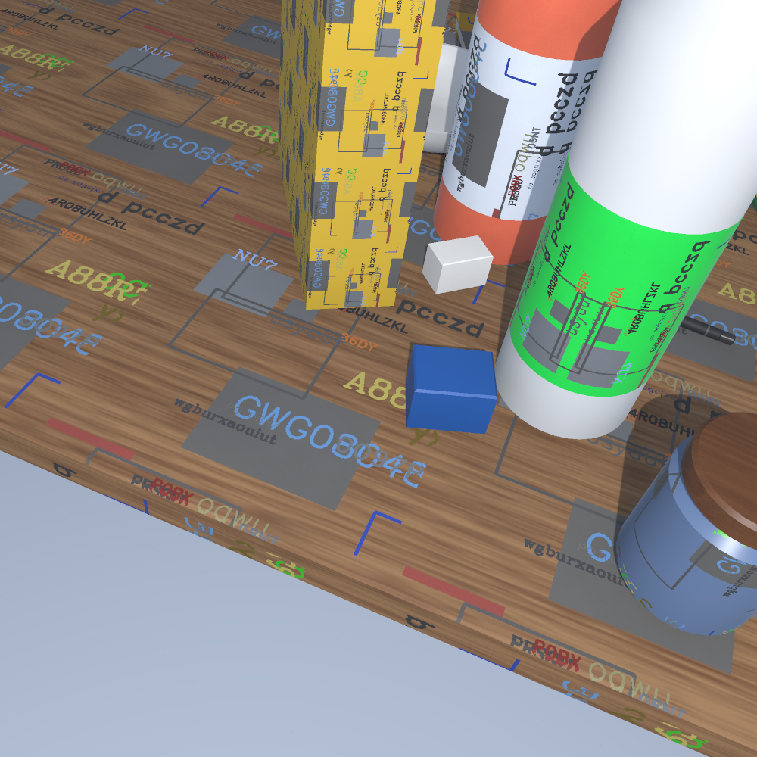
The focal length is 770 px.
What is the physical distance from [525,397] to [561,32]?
0.682 feet

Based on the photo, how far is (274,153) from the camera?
62.1cm

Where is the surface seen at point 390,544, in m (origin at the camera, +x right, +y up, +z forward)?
(0.006, -0.086, 0.401)

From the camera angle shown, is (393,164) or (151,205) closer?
(393,164)

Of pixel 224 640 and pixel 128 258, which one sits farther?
pixel 224 640

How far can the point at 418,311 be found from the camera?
0.52m

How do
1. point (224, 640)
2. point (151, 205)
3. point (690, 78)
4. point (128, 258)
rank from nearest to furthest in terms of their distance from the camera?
point (690, 78), point (128, 258), point (151, 205), point (224, 640)

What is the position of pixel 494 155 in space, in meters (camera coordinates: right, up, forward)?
(0.075, 0.144, 0.500)

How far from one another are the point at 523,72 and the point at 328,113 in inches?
5.14

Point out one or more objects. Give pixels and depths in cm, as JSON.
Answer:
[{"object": "block", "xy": [456, 264], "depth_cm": 51.7}]

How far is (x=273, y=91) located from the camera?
68.2 cm

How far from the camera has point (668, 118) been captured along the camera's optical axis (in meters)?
0.31

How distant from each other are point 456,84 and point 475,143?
0.23 m

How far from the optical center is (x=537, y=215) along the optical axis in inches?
21.06

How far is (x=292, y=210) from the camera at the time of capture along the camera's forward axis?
54.5 centimetres

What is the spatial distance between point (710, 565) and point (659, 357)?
12.9cm

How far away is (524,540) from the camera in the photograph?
0.41 metres

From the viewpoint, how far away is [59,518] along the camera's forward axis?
4.097 feet
